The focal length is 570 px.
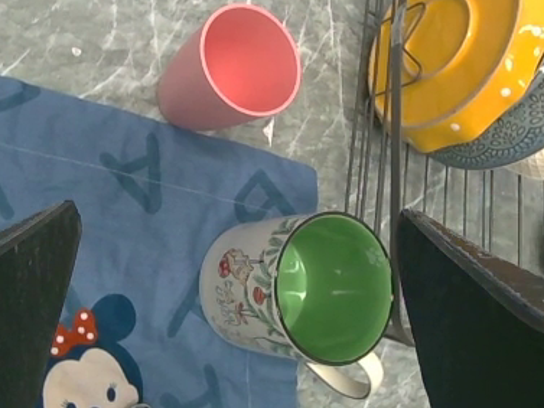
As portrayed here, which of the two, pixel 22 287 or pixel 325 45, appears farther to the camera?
pixel 325 45

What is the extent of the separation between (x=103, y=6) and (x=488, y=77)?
0.988 ft

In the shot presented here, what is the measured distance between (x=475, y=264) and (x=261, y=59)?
0.33 meters

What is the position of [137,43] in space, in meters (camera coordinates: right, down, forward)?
(-0.107, -0.128, 0.439)

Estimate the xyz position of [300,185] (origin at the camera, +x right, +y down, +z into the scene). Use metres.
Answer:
(0.026, -0.018, 0.508)

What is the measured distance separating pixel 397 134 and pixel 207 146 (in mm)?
159

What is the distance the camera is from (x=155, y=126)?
437mm

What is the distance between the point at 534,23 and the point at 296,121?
8.35 inches

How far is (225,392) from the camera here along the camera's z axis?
446mm

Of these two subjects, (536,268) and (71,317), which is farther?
(536,268)

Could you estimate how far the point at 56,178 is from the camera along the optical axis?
1.273 feet

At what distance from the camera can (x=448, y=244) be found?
0.11 meters

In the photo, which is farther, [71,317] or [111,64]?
[111,64]

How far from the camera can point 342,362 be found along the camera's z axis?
377mm

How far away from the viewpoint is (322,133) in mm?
536

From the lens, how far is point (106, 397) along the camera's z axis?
39.1 centimetres

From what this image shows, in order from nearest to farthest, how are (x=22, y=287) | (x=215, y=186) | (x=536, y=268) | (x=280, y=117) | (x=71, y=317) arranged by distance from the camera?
1. (x=22, y=287)
2. (x=71, y=317)
3. (x=215, y=186)
4. (x=280, y=117)
5. (x=536, y=268)

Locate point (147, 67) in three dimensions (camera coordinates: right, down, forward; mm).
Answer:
(-99, -110, 442)

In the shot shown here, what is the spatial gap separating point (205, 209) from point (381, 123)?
7.47 inches

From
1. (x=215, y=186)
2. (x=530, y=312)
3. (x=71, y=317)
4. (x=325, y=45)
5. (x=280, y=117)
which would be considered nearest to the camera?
(x=530, y=312)

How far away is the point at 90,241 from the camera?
397 mm

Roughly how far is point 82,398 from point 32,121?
7.51 inches

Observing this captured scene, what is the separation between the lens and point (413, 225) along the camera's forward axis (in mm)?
134
